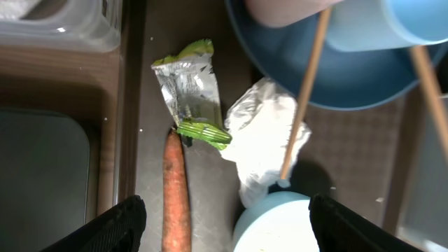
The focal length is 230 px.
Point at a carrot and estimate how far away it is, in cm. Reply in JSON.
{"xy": [176, 238], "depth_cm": 19.7}
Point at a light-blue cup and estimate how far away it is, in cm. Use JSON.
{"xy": [374, 24], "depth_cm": 15.0}
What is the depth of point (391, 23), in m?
0.137
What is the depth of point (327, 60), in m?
0.219
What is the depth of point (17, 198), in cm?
19.3
